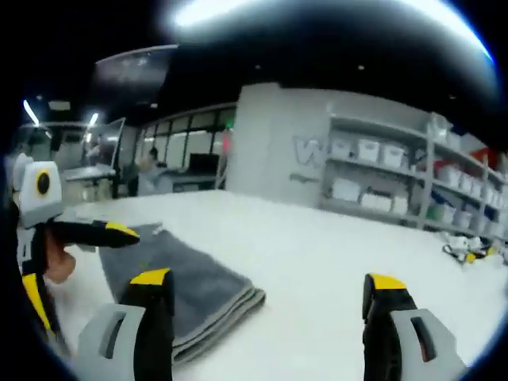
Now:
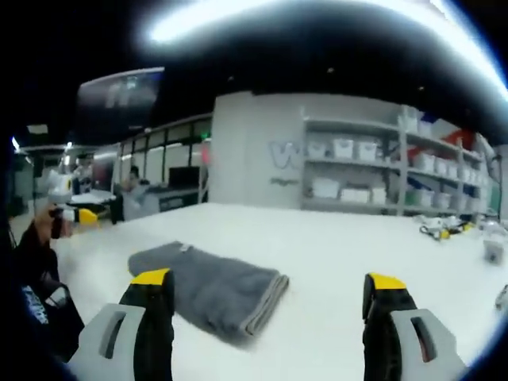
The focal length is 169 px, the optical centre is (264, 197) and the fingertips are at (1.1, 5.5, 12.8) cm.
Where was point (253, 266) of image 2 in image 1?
[222, 267]
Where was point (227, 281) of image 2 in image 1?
[189, 277]
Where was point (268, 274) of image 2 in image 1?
[237, 282]
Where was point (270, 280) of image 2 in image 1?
[235, 292]
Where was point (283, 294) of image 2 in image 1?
[257, 309]
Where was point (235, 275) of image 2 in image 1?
[198, 273]
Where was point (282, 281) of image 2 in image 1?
[255, 296]
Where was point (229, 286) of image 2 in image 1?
[190, 283]
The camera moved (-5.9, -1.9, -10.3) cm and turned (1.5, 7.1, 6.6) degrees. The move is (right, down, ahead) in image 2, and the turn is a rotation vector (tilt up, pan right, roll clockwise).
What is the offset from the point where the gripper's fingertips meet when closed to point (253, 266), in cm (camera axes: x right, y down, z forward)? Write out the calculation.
Same point in image 1: (222, 267)
Lens distortion: small
With the camera's turn undone = (222, 267) rotated by (-1.5, -7.1, -6.6) degrees = (208, 281)
Shift in x = 208 - 253 = -45 px
Pixels from centre = 208 - 264 = -56 px
Depth = (focal length * move right - pixels from centre * move ahead) / shift = (169 * (-5.9) - (-56) * (-10.3)) / (-45) = (-997.1 - 576.8) / (-45) = -1573.9 / (-45) = 35.0 cm
Right of the camera ~ -2.4 cm
Down from the camera ~ 15.1 cm
Offset = (right, down, depth) - fingertips = (-2.4, 15.1, 35.0) - (1.1, 5.5, 12.8) = (-3.5, 9.6, 22.2) cm
Would closing now pinch that exact spot? no
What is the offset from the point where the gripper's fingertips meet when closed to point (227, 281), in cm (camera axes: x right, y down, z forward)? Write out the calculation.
Same point in image 1: (189, 277)
Lens distortion: too large to triangulate
Depth by eye ~ 27.4 cm
Right of the camera ~ -6.7 cm
Down from the camera ~ 15.2 cm
Offset = (right, down, depth) - fingertips = (-6.7, 15.2, 27.4) - (1.1, 5.5, 12.8) = (-7.8, 9.7, 14.6) cm
Would closing now pinch that exact spot? no
